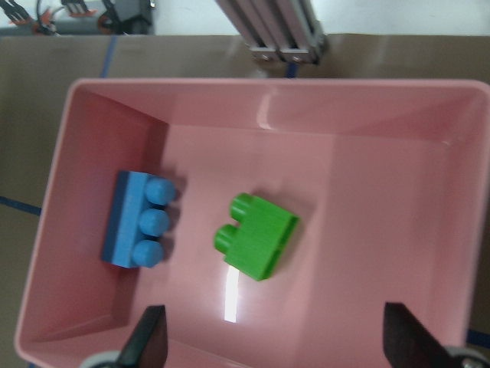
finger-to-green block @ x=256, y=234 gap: 0.14 m.
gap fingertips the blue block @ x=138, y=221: 0.23 m.
